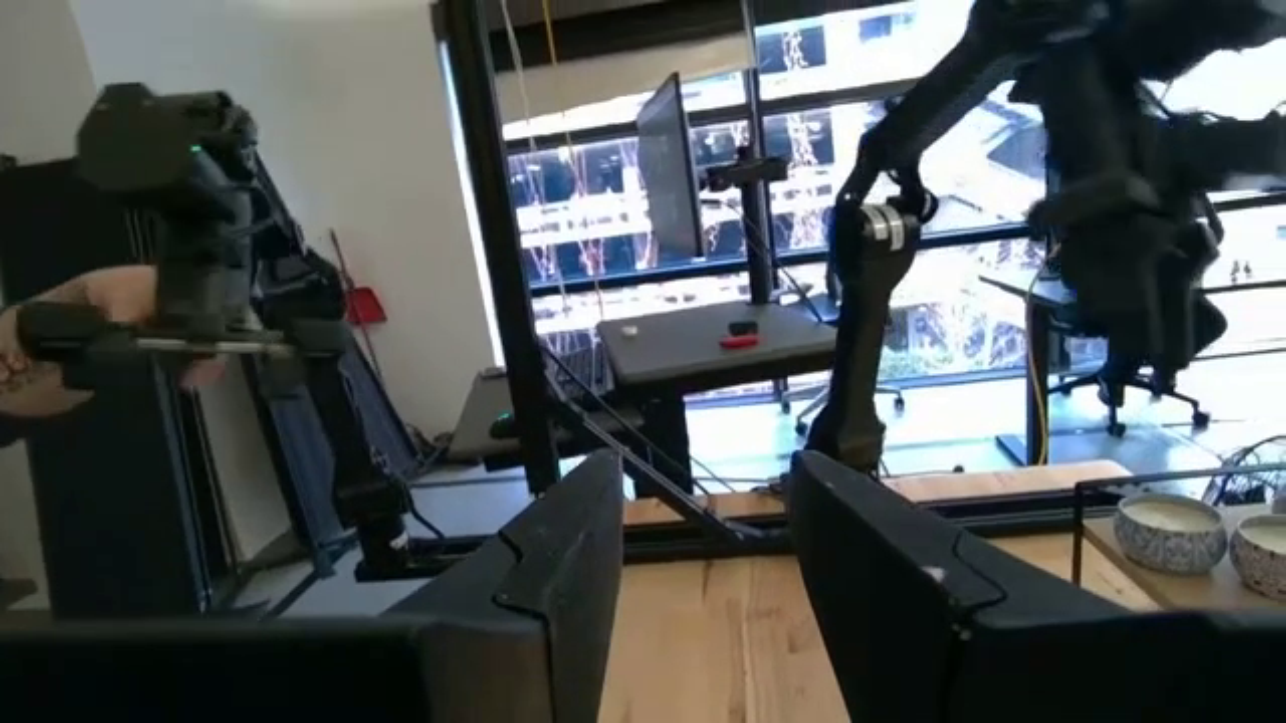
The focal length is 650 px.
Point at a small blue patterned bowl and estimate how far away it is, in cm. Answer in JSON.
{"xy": [1172, 535], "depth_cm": 45.3}
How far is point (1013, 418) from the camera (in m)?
3.266
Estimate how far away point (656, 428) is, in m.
1.280
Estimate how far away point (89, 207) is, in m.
2.652
